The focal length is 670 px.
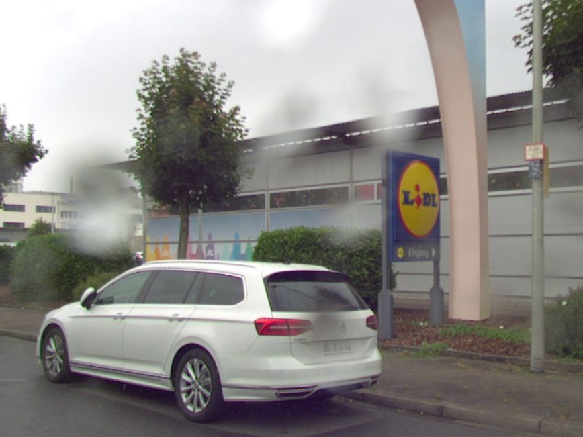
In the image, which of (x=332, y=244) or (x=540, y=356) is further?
(x=332, y=244)

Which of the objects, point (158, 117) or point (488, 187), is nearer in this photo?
point (488, 187)

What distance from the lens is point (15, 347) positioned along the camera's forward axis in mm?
11938

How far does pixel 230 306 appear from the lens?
5995 mm

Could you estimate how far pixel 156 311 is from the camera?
6.67 m

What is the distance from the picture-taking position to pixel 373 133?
19.6m

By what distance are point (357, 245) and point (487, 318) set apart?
2954 mm

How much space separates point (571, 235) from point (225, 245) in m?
12.8

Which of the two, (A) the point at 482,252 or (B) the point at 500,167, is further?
(B) the point at 500,167

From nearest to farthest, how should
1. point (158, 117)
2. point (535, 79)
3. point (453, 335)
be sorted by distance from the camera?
point (535, 79) < point (453, 335) < point (158, 117)

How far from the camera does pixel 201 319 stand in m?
6.18

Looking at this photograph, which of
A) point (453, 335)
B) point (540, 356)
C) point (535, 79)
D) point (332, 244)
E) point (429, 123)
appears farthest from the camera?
point (429, 123)

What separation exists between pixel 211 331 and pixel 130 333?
1.33m

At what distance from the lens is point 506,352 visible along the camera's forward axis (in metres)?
9.03

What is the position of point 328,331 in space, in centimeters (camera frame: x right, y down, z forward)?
(34, 97, 585)

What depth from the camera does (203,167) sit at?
54.6 feet

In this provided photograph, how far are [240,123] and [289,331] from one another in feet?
39.9

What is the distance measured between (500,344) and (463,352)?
2.25 feet

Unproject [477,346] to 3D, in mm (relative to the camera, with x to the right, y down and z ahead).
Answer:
(2702, 1805, 9505)

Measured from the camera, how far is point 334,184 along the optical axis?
21029 mm

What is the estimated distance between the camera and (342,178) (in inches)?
814

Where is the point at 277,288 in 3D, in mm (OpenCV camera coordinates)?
(-111, 600, 5891)

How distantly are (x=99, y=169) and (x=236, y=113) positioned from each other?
13.0 m
